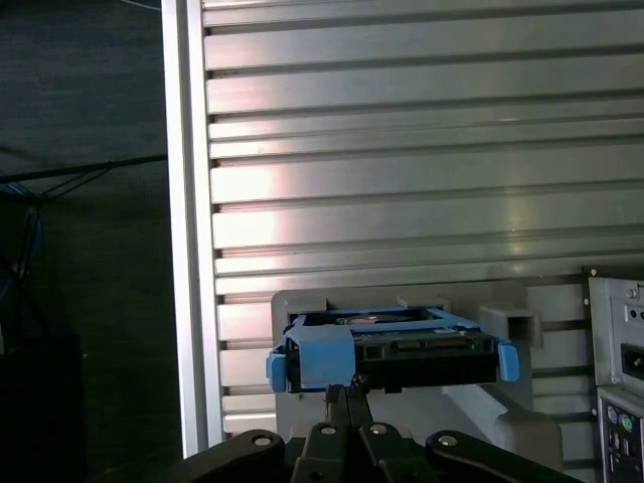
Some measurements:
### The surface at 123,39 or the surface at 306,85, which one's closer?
Out of the surface at 306,85 and the surface at 123,39, closest to the camera is the surface at 306,85.

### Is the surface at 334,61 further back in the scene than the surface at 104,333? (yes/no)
no

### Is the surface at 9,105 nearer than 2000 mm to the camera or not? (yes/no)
yes

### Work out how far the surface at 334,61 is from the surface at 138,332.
In the real scene, the surface at 334,61 and the surface at 138,332 are separated by 1067 mm, point to point.

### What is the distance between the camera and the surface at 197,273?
From where the picture was taken, the surface at 197,273 is about 352 mm away.

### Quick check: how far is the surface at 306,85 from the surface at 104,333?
Measured point to point, the surface at 306,85 and the surface at 104,333 are 1105 mm apart.

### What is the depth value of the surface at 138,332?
The distance from the camera to the surface at 138,332 is 1162 mm.

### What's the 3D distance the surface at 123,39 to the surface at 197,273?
The direct distance between the surface at 123,39 and the surface at 197,273 works out to 1189 mm.

